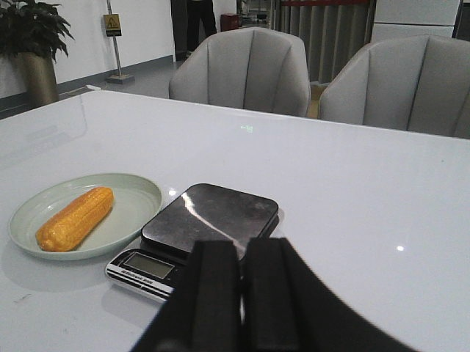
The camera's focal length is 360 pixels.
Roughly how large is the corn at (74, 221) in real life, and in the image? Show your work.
Physical span ≈ 12.3 cm
Edge pixels: (43, 249), (111, 189)
Span in the image = sqrt((111 - 43)^2 + (249 - 189)^2) = 91 px
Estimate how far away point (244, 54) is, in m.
1.254
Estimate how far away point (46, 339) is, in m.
0.348
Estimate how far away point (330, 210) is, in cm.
53.5
